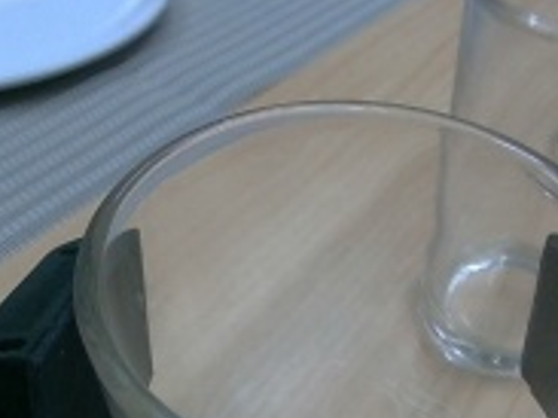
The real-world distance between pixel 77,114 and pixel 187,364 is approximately 22.6 centimeters.
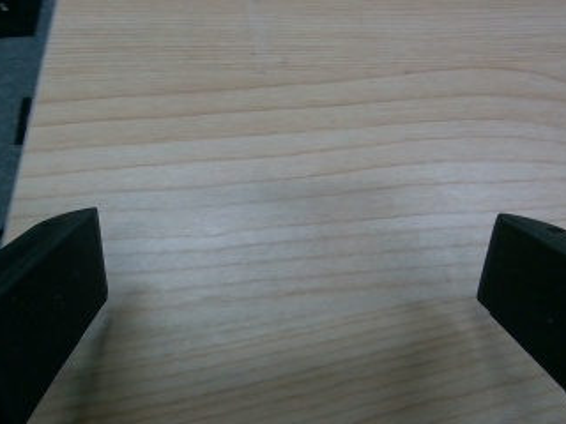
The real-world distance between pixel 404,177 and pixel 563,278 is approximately 5.9 centimeters.
